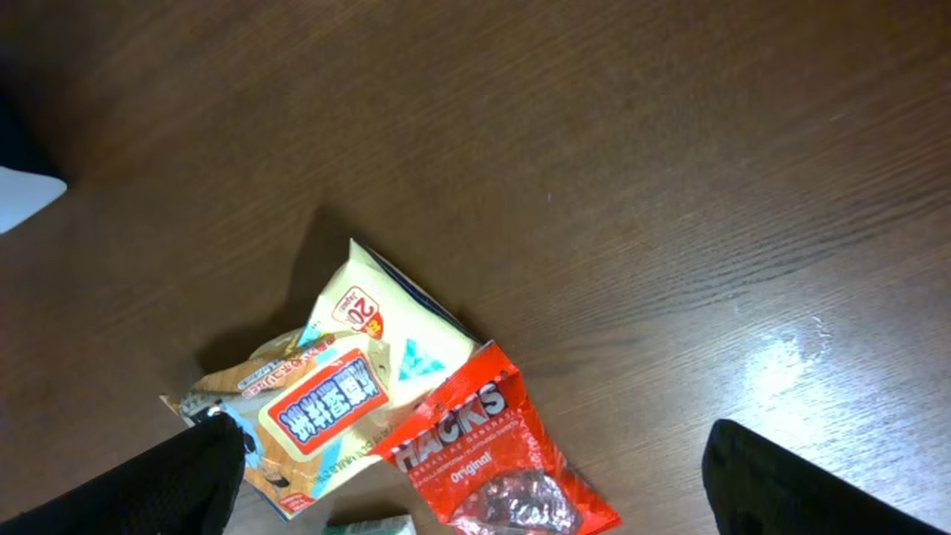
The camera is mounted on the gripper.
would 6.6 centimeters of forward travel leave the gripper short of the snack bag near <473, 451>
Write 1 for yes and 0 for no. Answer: 1
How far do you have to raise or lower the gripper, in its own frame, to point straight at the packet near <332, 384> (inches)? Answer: Down: 5.2 inches
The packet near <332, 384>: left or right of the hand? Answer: Left
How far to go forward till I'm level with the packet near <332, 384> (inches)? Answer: ~7.3 inches
